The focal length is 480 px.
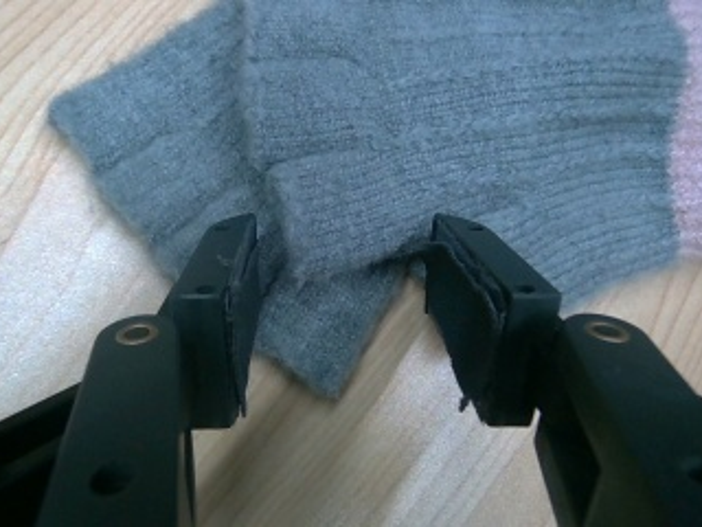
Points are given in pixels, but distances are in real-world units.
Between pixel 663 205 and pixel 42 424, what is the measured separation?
13.9cm

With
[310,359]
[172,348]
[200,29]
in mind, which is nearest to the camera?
[172,348]

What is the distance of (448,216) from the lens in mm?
101

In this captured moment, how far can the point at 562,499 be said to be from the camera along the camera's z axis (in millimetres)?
68

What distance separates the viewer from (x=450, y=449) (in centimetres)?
11.2

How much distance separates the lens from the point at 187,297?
0.070m

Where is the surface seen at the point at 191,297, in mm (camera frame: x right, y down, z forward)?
(-24, 5, 70)

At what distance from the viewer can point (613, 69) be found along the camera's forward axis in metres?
0.128

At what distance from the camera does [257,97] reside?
102 millimetres

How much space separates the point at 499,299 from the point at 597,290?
5.2 centimetres

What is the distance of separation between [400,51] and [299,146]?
1.50 inches

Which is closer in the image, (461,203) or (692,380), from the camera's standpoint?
(461,203)

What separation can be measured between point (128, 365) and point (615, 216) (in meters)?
0.112

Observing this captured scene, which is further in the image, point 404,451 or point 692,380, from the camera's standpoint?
point 692,380

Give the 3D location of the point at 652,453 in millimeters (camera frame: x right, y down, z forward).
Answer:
(32, 20, 53)

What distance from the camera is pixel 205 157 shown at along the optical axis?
103mm

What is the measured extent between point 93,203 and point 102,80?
0.033m

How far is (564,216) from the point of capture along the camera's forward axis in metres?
0.116

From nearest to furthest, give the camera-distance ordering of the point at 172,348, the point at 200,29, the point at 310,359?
the point at 172,348
the point at 310,359
the point at 200,29

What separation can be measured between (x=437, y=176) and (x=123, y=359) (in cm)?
7.6

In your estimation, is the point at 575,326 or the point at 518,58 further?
the point at 518,58

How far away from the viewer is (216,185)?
0.101 meters

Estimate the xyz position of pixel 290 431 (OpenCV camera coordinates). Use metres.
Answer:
(-0.014, 0.037, 0.105)
